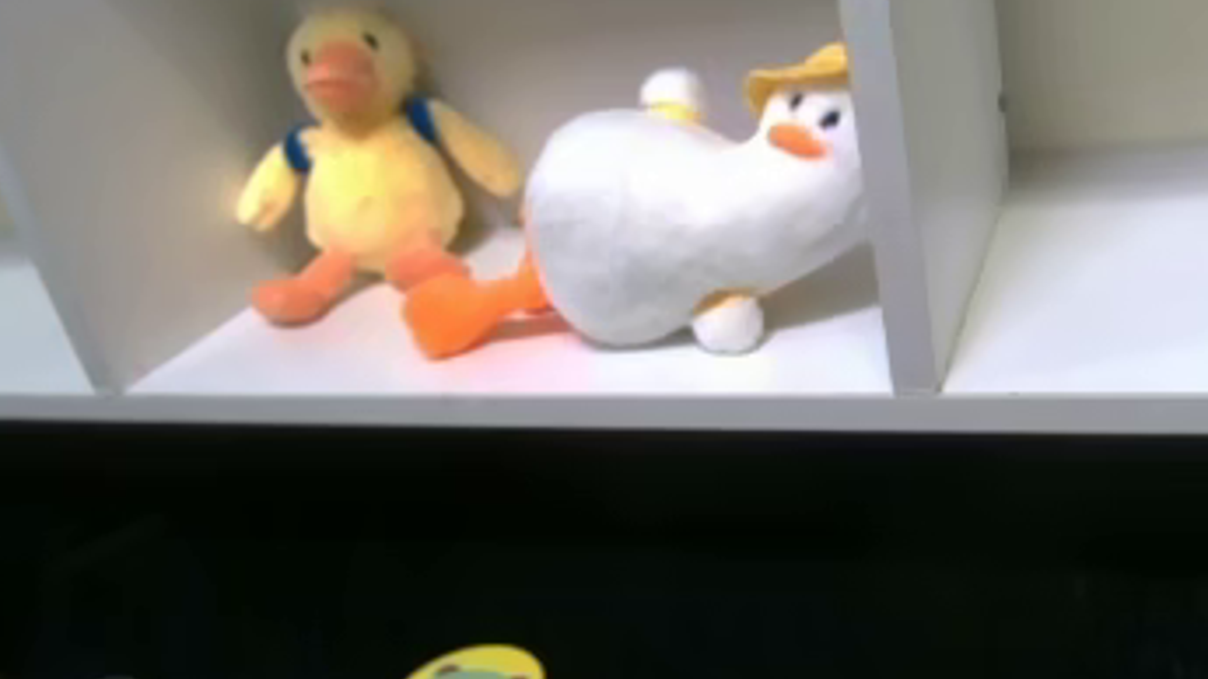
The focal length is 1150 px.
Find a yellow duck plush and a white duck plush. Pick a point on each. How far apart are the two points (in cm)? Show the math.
Yellow duck plush: at (383, 208), depth ≈ 47.1 cm
White duck plush: at (688, 215), depth ≈ 34.7 cm
Difference across the image ≈ 13.0 cm
Depth difference = 47.1 - 34.7 = 12.4 cm
Distance = √(difference across the image² + depth difference²) = √(13.0² + 12.4²) = 18.0 cm
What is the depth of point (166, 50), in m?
0.459
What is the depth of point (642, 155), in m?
0.354
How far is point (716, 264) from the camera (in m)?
0.353
